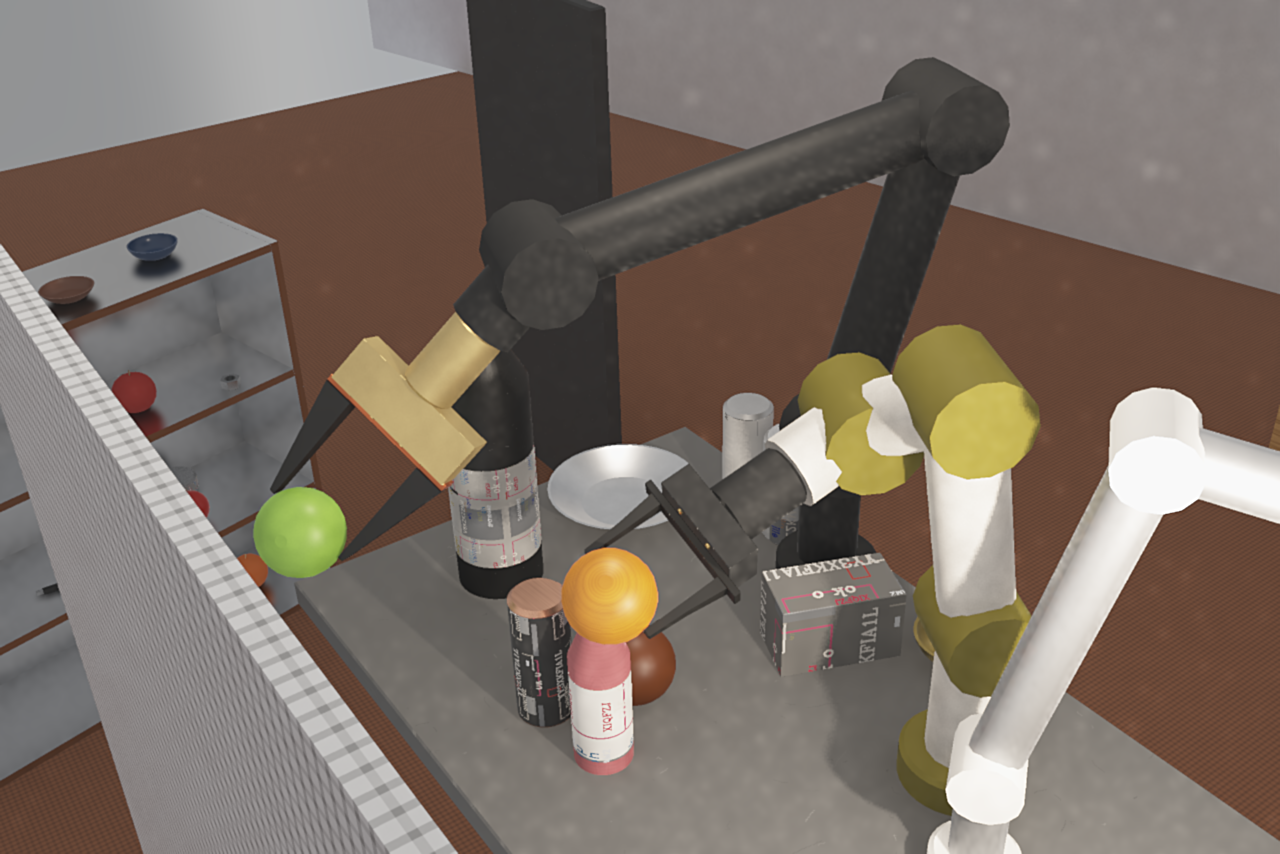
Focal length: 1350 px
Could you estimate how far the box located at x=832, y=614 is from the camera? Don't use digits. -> one hundred twenty-three centimetres
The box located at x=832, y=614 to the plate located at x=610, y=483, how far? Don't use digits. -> thirty-eight centimetres
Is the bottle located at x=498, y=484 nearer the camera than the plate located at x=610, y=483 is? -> yes
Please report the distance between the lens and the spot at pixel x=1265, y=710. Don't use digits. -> two hundred forty-nine centimetres
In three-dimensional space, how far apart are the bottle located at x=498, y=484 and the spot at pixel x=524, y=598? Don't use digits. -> seventeen centimetres
